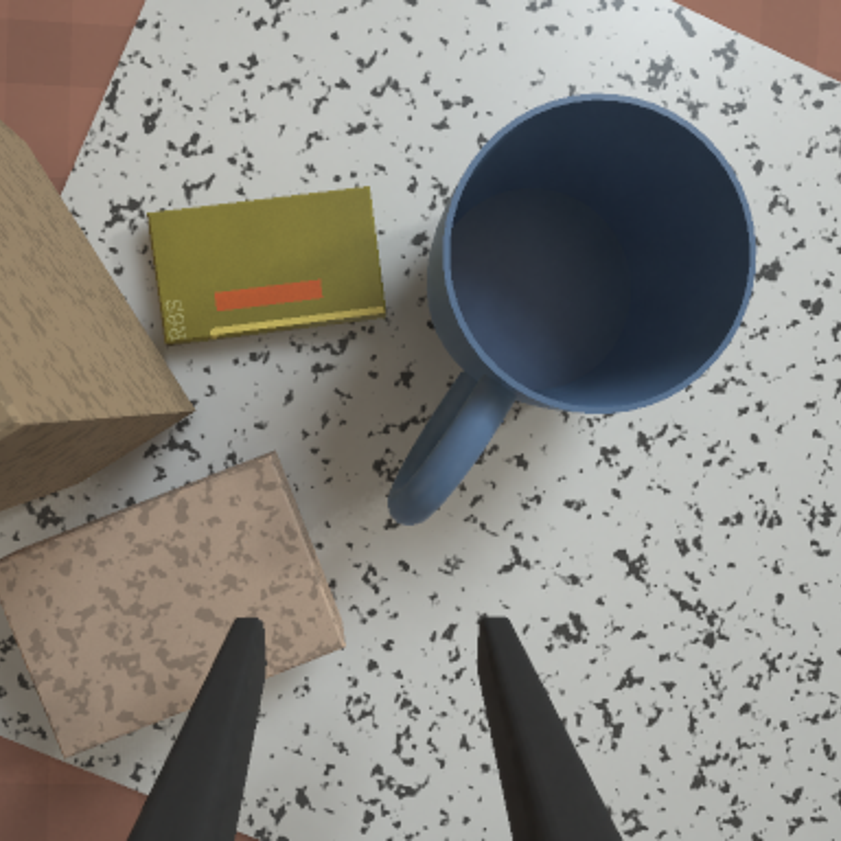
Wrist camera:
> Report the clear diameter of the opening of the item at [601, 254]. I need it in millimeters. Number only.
68
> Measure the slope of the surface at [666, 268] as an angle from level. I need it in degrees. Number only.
83
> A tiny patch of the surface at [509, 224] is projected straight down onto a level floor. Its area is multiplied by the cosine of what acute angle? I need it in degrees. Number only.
0
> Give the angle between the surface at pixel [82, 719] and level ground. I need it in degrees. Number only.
0
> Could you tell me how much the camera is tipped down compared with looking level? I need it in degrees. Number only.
82
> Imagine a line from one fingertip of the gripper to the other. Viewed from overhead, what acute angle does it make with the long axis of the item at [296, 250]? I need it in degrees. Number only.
7
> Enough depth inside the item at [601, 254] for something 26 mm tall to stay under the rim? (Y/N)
Y
